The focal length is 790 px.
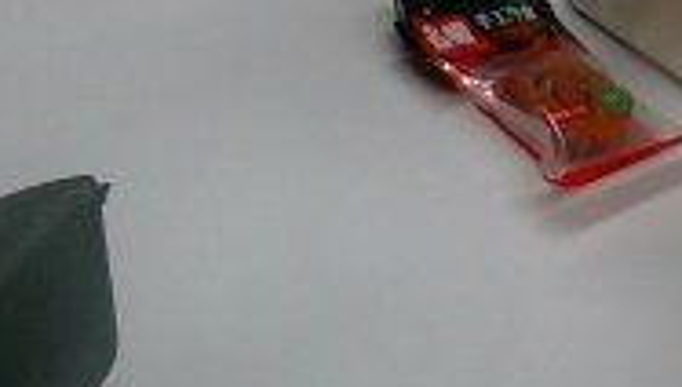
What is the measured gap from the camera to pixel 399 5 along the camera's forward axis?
0.397 m

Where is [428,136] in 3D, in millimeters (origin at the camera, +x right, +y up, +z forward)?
(40, 25, 362)

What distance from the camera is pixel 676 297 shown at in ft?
1.045

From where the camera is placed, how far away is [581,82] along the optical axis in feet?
1.237

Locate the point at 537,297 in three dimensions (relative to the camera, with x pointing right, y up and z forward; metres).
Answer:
(0.077, -0.041, 0.303)

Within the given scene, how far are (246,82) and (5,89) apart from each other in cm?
9.8

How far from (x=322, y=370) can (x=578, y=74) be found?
20.7 cm

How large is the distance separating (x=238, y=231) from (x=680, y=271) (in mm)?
187

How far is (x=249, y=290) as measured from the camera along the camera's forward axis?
0.279 m

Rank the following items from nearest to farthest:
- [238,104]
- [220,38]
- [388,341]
1. [388,341]
2. [238,104]
3. [220,38]

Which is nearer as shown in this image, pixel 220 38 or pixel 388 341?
pixel 388 341

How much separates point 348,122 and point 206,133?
0.064 metres

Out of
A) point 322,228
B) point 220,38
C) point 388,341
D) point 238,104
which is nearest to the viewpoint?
point 388,341

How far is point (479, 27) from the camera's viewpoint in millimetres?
419

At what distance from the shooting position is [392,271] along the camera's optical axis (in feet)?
0.979

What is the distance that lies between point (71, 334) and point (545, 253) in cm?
26.2

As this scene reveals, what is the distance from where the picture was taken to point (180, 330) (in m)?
0.262

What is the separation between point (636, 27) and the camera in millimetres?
438

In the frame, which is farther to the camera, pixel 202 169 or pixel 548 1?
pixel 548 1

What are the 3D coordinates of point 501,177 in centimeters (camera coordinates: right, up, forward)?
(7.2, 0.7, 35.1)

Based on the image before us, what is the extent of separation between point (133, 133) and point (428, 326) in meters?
0.142

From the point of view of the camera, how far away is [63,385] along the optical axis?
85 mm

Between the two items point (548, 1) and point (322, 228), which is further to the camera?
point (548, 1)
